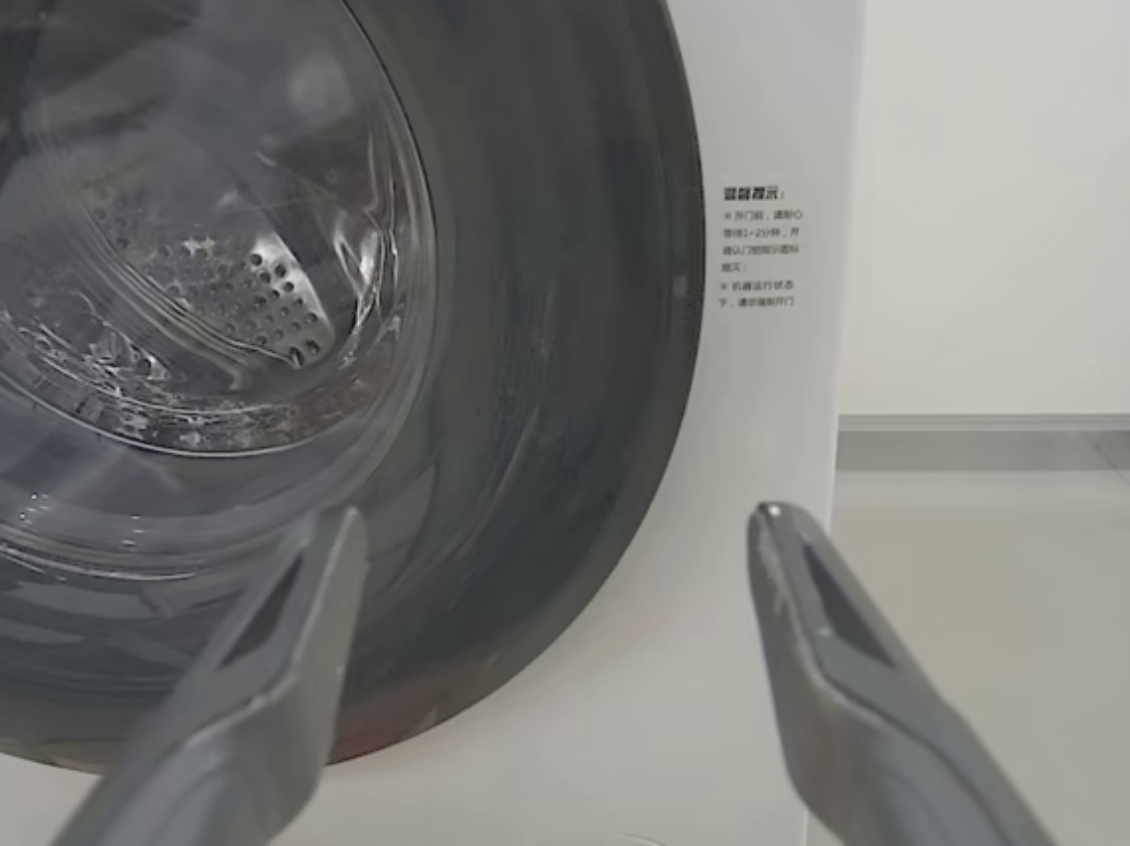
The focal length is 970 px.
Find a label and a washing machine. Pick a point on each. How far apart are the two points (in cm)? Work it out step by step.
Label: pixel (759, 209), depth ≈ 36.2 cm
Washing machine: pixel (98, 140), depth ≈ 40.3 cm
Difference in the image plane ≈ 27.2 cm
Depth difference = 40.3 - 36.2 = 4.1 cm
Total distance = √(difference in the image plane² + depth difference²) = √(27.2² + 4.1²) = 27.5 cm
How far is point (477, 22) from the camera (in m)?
0.32
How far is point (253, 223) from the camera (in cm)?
41.8
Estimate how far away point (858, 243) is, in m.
0.95
